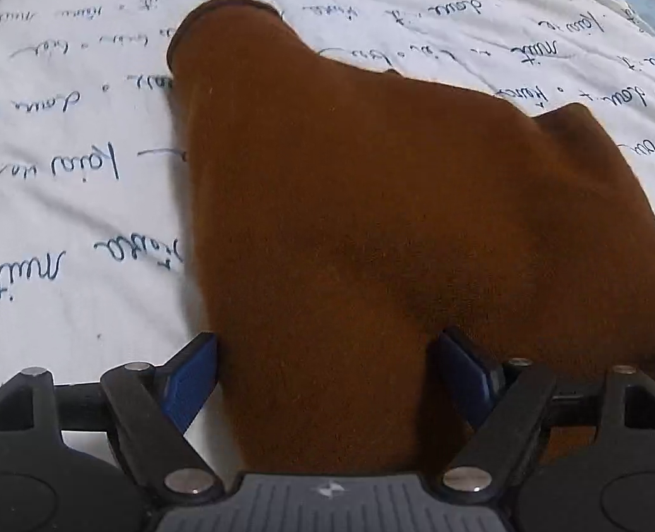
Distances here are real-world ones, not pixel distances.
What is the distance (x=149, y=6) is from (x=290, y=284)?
313mm

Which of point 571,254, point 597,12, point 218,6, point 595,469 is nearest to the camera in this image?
point 595,469

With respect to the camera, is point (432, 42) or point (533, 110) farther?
point (432, 42)

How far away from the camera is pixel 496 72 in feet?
1.056

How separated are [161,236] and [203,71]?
0.277 feet

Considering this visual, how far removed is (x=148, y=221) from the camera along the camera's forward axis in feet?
0.679

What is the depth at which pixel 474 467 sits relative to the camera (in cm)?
6.7

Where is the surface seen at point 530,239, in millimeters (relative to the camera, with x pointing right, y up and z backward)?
(72, 9, -159)

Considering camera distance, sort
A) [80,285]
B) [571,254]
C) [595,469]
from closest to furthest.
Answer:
[595,469]
[571,254]
[80,285]

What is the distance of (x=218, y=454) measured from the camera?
0.493 ft

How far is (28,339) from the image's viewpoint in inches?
6.47

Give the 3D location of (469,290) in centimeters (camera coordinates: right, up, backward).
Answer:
(4.5, -0.8, -14.8)

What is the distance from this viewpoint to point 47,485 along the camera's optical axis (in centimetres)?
5.7

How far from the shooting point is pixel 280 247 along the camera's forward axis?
149 millimetres

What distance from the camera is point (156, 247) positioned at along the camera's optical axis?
0.652ft

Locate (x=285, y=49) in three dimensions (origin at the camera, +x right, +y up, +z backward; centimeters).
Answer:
(-2.0, 10.2, -21.0)

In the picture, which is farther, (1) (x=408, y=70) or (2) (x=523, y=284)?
(1) (x=408, y=70)

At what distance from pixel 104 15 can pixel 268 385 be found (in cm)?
33.8

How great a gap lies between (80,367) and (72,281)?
4.0 cm

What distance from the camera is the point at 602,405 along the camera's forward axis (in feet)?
0.260

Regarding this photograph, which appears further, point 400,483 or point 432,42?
point 432,42

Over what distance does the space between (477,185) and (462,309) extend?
52 millimetres

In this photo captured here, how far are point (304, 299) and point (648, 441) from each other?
0.328 feet
